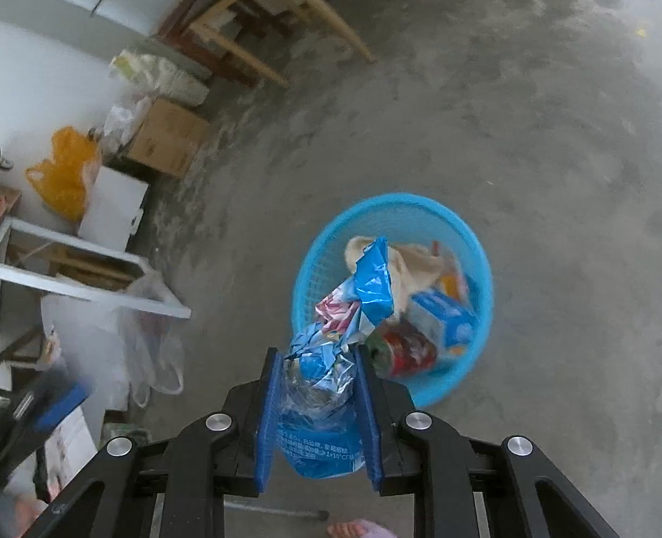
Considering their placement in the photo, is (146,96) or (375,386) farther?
(146,96)

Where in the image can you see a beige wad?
[413,260]

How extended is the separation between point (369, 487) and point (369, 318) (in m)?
0.565

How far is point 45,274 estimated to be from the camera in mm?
1342

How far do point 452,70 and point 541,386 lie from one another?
662 millimetres

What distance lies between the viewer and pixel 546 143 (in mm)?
482

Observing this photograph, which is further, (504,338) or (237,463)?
(504,338)

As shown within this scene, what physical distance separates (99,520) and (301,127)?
953 mm

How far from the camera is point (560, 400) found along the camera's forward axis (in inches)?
15.47

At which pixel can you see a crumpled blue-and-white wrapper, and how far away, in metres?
(319, 409), 0.107 metres

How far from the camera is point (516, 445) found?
0.062m

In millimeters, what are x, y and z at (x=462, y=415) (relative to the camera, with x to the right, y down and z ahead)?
(216, 236, 481)

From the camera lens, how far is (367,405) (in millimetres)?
86

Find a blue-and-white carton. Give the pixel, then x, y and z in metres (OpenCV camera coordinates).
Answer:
(447, 320), at (0.137, 0.060, 0.374)

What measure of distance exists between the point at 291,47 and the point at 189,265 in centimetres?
88.2

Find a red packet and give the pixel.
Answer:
(406, 350)

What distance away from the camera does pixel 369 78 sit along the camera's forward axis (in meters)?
0.775

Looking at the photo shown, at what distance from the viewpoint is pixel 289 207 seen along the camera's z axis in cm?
83.1

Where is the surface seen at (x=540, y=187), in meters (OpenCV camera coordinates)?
(0.359, -0.142, 0.481)

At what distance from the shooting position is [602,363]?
1.201 ft

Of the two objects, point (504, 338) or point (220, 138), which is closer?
point (504, 338)
